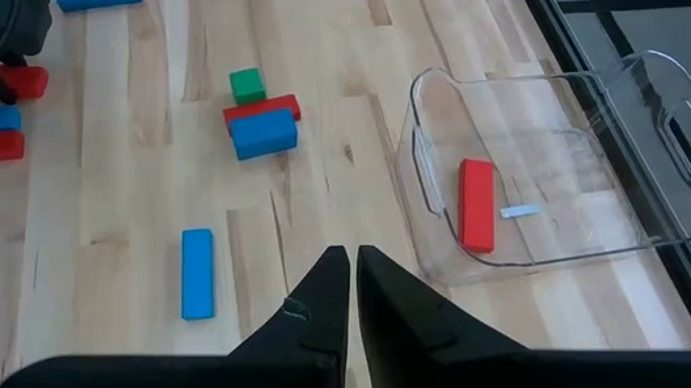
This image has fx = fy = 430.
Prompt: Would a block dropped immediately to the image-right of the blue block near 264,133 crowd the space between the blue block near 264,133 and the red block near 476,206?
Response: yes

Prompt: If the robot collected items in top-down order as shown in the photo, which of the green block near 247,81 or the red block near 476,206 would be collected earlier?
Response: the green block

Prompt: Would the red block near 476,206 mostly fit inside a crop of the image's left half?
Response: no

